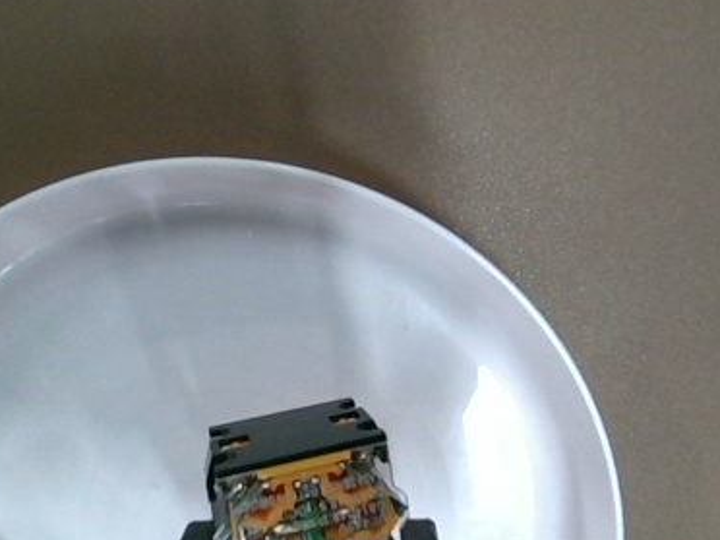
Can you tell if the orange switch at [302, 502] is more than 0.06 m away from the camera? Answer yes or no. Yes
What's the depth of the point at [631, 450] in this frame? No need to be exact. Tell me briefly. Around 0.19 m.
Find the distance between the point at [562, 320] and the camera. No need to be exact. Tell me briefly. 0.18 m or so.
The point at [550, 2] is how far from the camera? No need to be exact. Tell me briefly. Somewhere near 0.17 m.
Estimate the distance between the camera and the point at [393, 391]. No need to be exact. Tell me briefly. 0.18 m from the camera.
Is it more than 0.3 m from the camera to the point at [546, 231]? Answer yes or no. No
